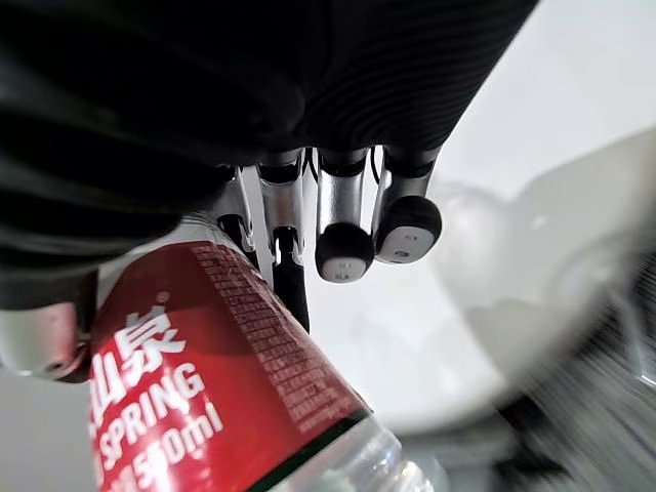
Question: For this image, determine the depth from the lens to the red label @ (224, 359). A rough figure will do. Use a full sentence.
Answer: The red label @ (224, 359) is at a depth of 67 mm.

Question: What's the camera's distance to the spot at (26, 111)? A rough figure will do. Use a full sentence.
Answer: From the viewpoint of this photo, the spot at (26, 111) is 39 mm away.

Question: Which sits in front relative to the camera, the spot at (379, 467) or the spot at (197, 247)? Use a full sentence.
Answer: Of the spot at (379, 467) and the spot at (197, 247), the one in front from the camera's view is the spot at (379, 467).

